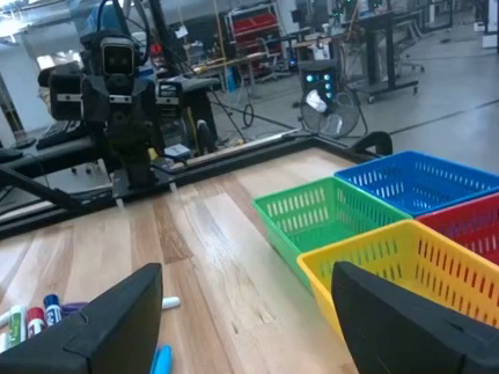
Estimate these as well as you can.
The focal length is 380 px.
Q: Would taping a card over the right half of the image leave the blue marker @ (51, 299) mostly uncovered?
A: yes
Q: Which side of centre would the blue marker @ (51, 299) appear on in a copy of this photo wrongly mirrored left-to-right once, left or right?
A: right
